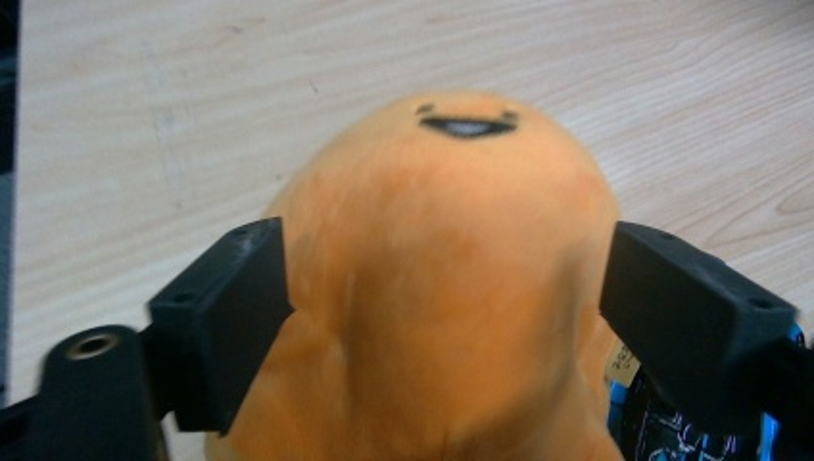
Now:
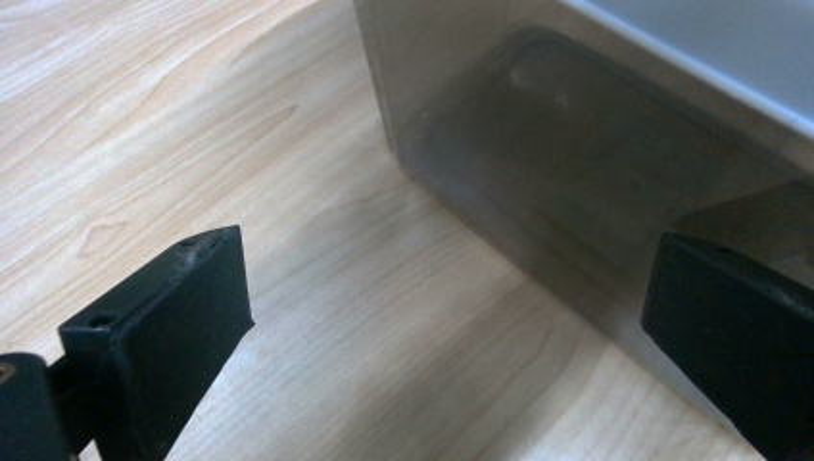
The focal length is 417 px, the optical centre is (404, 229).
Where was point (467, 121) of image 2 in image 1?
out of view
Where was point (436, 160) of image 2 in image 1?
out of view
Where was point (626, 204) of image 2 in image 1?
out of view
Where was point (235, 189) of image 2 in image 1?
out of view
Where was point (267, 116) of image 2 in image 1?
out of view
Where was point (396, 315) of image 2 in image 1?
[592, 23]
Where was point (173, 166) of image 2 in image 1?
out of view
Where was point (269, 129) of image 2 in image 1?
out of view
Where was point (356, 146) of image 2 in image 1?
out of view
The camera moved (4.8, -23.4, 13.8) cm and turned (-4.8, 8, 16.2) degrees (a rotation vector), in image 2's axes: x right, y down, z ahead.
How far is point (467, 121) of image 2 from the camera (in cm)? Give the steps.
Match in image 1: out of view, so can't triangulate
Estimated depth ≈ 12.2 cm
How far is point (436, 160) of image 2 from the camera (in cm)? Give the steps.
Match in image 1: out of view, so can't triangulate
Estimated depth ≈ 16.3 cm
